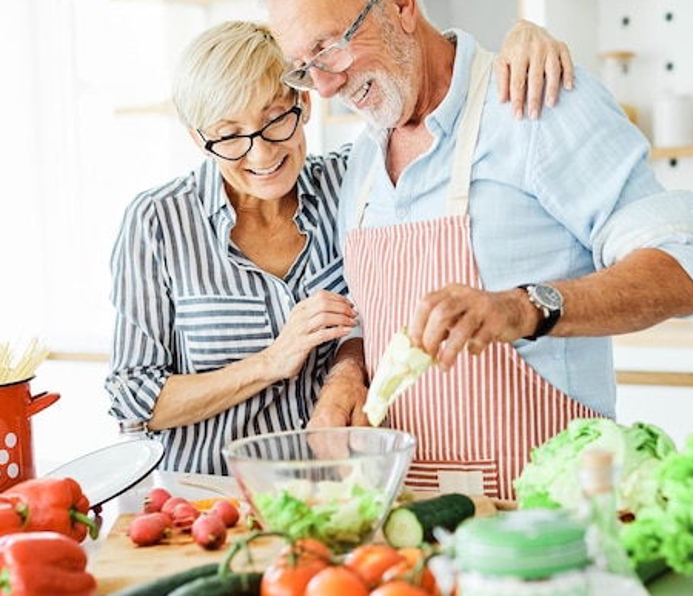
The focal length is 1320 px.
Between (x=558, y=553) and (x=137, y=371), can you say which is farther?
(x=137, y=371)

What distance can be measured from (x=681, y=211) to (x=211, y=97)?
2.59ft

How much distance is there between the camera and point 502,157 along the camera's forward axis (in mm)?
2161

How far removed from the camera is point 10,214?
5.45 m

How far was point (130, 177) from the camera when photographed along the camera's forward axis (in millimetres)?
5525

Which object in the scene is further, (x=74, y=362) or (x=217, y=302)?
(x=74, y=362)

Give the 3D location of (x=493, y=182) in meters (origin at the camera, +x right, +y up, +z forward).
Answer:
(0.24, 0.19, 2.17)

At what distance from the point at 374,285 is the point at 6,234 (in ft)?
11.4

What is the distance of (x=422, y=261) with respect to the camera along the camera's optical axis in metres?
2.21

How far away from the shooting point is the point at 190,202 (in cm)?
241

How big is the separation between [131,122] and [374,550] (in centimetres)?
434

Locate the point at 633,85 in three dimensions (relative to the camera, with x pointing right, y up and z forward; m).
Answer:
(0.97, 0.71, 4.43)

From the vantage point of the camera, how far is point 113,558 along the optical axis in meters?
1.68

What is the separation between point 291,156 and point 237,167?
0.32 ft

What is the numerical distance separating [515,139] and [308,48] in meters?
0.37

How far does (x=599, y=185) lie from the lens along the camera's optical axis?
2065 mm

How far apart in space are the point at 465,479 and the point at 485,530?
1020mm

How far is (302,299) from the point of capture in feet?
7.88

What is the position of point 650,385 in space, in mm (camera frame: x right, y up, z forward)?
(883, -255, 3845)

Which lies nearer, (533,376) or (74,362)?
(533,376)

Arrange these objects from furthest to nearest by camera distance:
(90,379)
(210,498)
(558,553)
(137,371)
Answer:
1. (90,379)
2. (137,371)
3. (210,498)
4. (558,553)

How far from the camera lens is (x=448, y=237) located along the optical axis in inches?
85.6

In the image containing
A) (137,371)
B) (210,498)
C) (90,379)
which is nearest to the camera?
(210,498)
